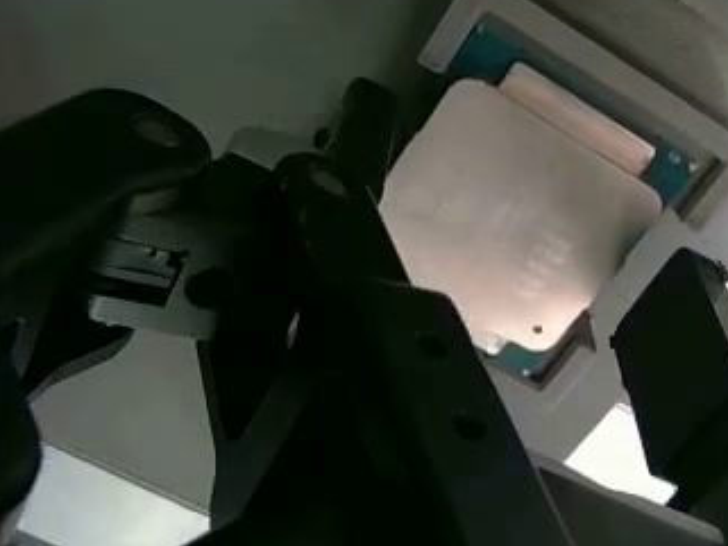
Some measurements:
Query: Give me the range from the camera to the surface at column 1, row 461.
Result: The surface at column 1, row 461 is at a depth of 6.4 cm.
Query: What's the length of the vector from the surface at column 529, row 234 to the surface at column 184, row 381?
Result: The distance of the surface at column 529, row 234 from the surface at column 184, row 381 is about 8.3 cm.
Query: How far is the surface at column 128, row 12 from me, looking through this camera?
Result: The photo places the surface at column 128, row 12 at a depth of 15.7 cm.
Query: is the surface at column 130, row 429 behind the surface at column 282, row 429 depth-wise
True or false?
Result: True.
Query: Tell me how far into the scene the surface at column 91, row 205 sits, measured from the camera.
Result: The z-distance from the camera to the surface at column 91, row 205 is 9.3 cm.
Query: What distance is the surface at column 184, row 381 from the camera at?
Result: In camera coordinates, the surface at column 184, row 381 has a depth of 19.3 cm.
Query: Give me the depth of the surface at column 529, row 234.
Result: The depth of the surface at column 529, row 234 is 15.2 cm.
